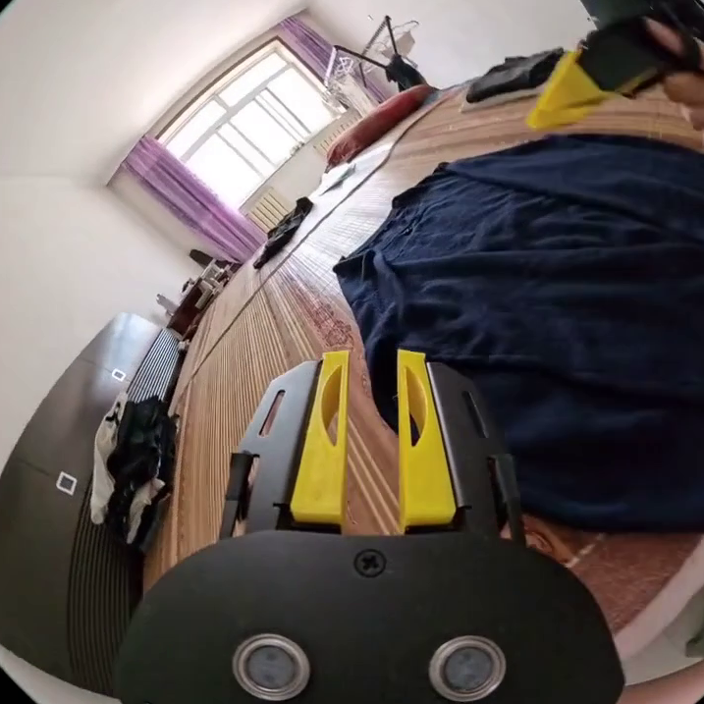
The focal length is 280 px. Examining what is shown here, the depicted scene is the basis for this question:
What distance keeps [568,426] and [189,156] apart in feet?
20.07

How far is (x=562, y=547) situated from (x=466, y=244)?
0.44 m

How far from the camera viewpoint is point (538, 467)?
0.19 meters

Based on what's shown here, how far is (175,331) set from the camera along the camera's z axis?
255.0 cm

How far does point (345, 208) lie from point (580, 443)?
1.10 m

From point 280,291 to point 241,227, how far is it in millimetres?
4376

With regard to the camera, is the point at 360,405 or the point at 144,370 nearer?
the point at 360,405

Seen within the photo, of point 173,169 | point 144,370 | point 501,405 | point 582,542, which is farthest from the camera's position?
point 173,169

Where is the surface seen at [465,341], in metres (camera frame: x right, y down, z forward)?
(0.137, -0.013, 0.317)

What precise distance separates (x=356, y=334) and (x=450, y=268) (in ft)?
0.66

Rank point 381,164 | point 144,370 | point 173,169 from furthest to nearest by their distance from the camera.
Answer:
1. point 173,169
2. point 144,370
3. point 381,164

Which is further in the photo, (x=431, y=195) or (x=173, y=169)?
(x=173, y=169)

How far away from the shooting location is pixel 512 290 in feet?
1.02

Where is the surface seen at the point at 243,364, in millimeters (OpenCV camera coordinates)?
(-338, 39, 831)

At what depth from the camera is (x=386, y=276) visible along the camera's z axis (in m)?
0.53

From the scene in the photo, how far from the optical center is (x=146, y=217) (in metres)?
3.93

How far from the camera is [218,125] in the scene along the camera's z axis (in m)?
3.78

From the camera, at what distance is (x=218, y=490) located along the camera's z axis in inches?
21.97

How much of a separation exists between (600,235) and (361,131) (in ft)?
5.81

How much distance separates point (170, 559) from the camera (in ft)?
1.86

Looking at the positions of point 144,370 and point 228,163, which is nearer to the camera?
point 144,370

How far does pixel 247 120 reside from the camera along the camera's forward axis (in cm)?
388.8

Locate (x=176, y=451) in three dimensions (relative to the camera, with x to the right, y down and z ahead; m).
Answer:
(-0.671, 0.371, 0.898)
